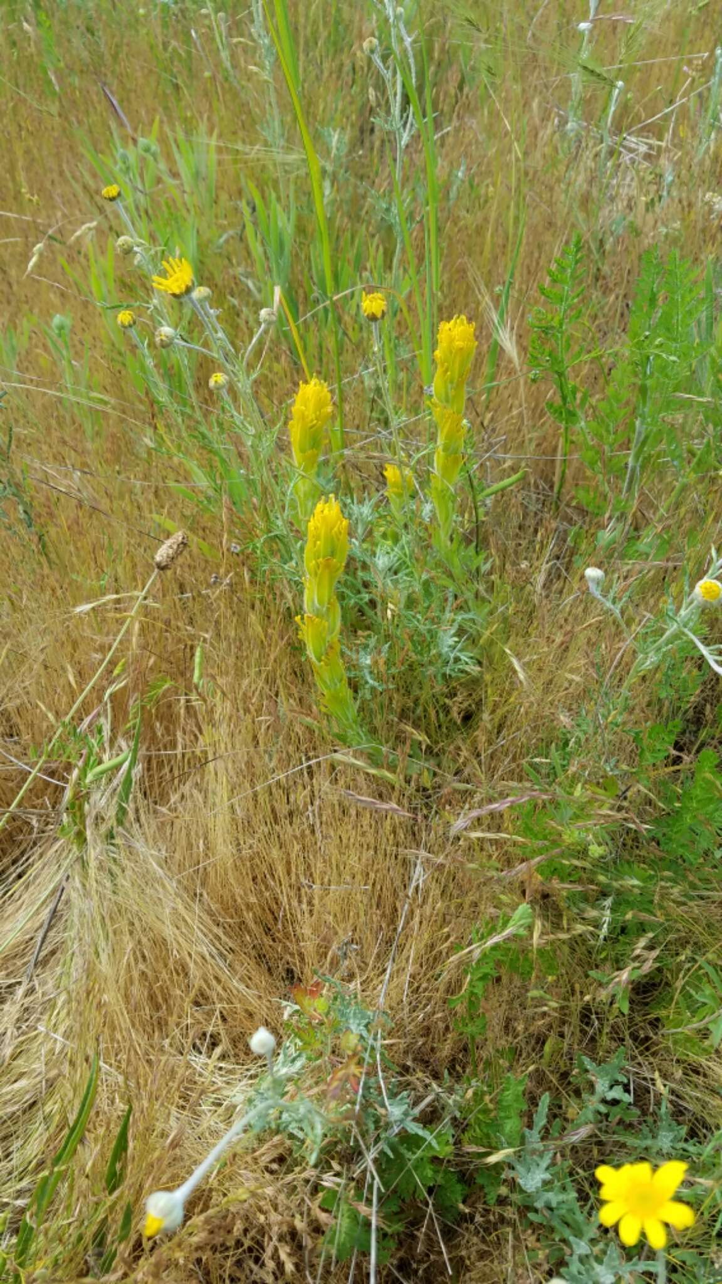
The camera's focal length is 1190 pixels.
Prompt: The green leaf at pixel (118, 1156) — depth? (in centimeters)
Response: 46.0

